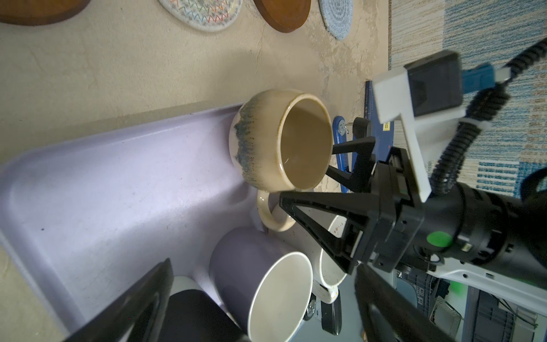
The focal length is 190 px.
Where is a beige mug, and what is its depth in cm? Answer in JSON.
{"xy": [261, 134], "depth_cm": 15.7}
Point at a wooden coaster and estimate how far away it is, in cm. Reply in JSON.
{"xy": [283, 13], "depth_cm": 24.1}
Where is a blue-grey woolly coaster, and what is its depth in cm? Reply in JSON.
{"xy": [335, 22], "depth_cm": 32.0}
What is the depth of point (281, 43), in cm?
25.7
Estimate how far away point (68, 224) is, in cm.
14.2
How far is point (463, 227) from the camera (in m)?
0.144
